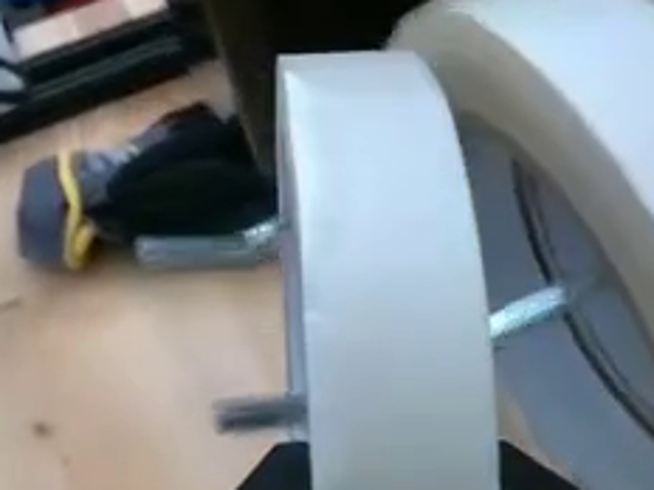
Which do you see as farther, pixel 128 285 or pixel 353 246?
pixel 128 285

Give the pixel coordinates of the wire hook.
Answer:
[274,404]

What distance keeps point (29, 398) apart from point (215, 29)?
0.22m

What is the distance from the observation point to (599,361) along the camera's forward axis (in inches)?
7.13

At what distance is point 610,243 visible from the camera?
0.363 ft

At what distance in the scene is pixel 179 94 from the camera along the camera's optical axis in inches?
23.15

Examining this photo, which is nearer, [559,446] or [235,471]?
[559,446]

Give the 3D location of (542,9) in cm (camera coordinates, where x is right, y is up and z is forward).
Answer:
(2.8, 3.0, 12.1)

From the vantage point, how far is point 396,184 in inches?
3.84

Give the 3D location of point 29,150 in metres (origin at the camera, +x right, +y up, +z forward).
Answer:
(-0.186, 0.058, 0.569)

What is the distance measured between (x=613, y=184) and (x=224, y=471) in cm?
25.9

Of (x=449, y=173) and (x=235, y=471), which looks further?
(x=235, y=471)

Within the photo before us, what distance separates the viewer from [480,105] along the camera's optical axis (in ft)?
0.41

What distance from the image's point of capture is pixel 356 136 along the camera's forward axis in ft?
0.34

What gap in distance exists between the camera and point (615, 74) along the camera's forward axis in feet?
0.36

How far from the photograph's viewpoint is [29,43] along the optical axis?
704 millimetres

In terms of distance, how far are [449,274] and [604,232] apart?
2.9 cm
